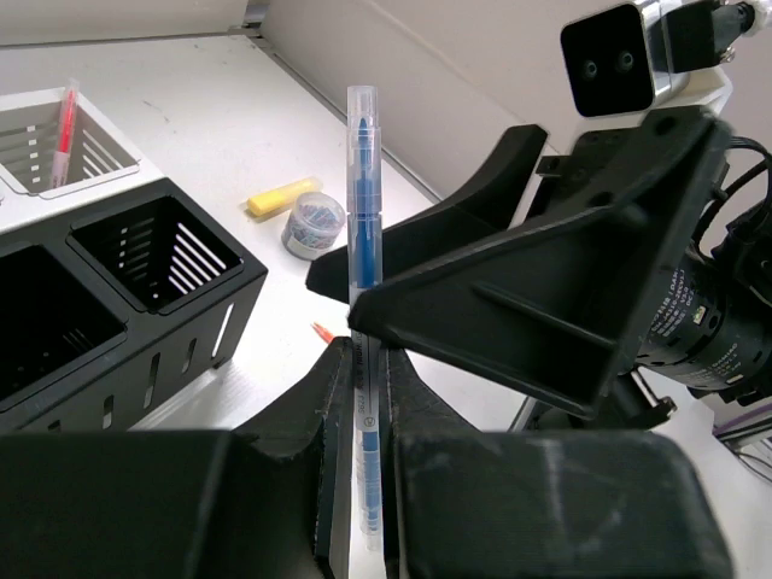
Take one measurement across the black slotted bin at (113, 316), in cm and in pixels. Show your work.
Actual size ≈ 16.3 cm
Edges: (129, 190), (135, 422)
Size in pixels = √((135 - 129)² + (422 - 190)²) = 232 px
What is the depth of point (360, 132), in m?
0.12
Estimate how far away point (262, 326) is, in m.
0.46
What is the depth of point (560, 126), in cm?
65.7
